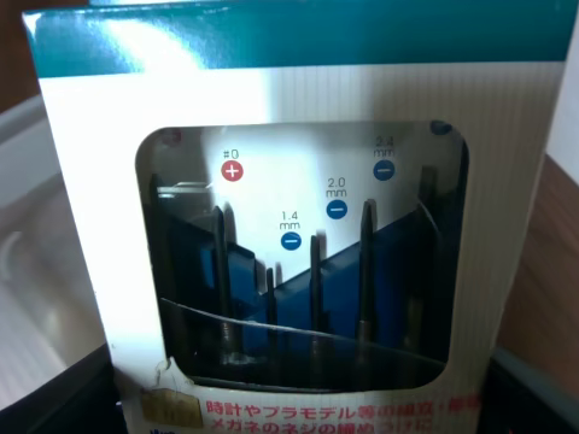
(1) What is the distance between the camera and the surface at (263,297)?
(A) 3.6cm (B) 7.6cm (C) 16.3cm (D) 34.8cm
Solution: (B) 7.6cm
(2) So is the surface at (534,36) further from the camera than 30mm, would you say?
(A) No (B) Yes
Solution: (B) Yes
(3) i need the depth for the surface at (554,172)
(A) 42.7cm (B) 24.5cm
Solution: (A) 42.7cm
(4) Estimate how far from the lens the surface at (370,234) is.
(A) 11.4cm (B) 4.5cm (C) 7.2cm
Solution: (C) 7.2cm
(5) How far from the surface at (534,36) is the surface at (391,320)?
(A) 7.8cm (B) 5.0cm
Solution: (B) 5.0cm
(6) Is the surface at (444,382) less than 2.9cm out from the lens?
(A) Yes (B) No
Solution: (B) No
